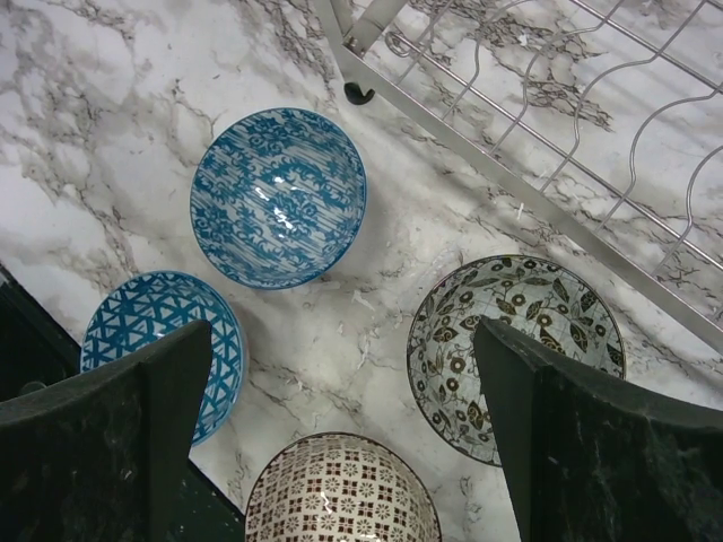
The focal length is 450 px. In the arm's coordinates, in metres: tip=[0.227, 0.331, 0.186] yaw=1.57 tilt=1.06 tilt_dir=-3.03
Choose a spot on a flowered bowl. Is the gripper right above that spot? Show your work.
Flowered bowl: at (528, 293)
Going straight down, the gripper lands at: (396, 337)
Error right in the image ≈ 0.087 m
Error up in the image ≈ 0.026 m
Image right, in the arm's axes = (cos(yaw), sin(yaw)) = (cos(1.57), sin(1.57)) = (0.001, 1.000)
Image up, in the arm's axes = (-sin(yaw), cos(yaw)) = (-1.000, 0.001)
Move = error right × image right + error up × image up = 0.087 × (0.001, 1.000) + 0.026 × (-1.000, 0.001) = (-0.026, 0.087) m
New position = tip + move = (0.227, 0.331) + (-0.026, 0.087) = (0.201, 0.418) m
Length of the move = √((-0.026)² + 0.087²) = 0.091 m
Lined up (within 0.02 m)? 0.091 ≥ 0.02, so no
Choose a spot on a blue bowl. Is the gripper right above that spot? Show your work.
Blue bowl: at (279, 183)
Going straight down, the gripper lands at: (396, 337)
Error right in the image ≈ -0.083 m
Error up in the image ≈ 0.114 m
Image right, in the arm's axes = (cos(yaw), sin(yaw)) = (cos(1.57), sin(1.57)) = (0.001, 1.000)
Image up, in the arm's axes = (-sin(yaw), cos(yaw)) = (-1.000, 0.001)
Move = error right × image right + error up × image up = -0.083 × (0.001, 1.000) + 0.114 × (-1.000, 0.001) = (-0.114, -0.083) m
New position = tip + move = (0.227, 0.331) + (-0.114, -0.083) = (0.113, 0.248) m
Length of the move = √((-0.114)² + (-0.083)²) = 0.141 m
Lined up (within 0.02 m)? 0.141 ≥ 0.02, so no
